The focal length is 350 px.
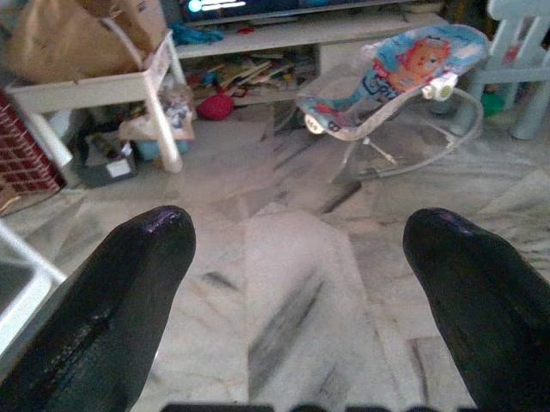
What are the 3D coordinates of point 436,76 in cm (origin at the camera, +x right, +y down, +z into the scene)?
(50.7, -40.9, 111.8)

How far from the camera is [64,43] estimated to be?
3.282 ft

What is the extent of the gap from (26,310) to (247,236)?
620 millimetres

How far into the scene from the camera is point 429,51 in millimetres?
1251

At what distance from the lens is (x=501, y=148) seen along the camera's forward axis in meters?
1.264

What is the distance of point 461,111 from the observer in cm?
123.8

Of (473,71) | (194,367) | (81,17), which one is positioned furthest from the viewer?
(473,71)

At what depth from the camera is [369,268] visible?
3.124 ft

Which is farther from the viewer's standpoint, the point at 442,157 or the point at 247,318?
the point at 442,157

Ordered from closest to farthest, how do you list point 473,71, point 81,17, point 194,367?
point 194,367
point 81,17
point 473,71

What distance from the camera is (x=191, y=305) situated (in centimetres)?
92.3

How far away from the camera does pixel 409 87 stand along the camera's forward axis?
124.4 cm

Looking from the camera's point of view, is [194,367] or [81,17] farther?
[81,17]

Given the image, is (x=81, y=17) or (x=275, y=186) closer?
(x=81, y=17)

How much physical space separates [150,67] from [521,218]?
1.214 metres

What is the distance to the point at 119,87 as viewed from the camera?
110.9cm

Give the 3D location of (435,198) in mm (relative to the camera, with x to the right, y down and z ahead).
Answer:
(498, -20, 1113)

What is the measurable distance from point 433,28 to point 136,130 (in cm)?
114.8

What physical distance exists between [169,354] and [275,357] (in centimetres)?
25.4

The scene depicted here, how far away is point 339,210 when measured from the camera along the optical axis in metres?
1.114

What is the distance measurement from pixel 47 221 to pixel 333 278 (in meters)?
0.972

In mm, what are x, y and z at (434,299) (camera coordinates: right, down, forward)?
(41, 25, 91)

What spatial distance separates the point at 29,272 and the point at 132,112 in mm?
909
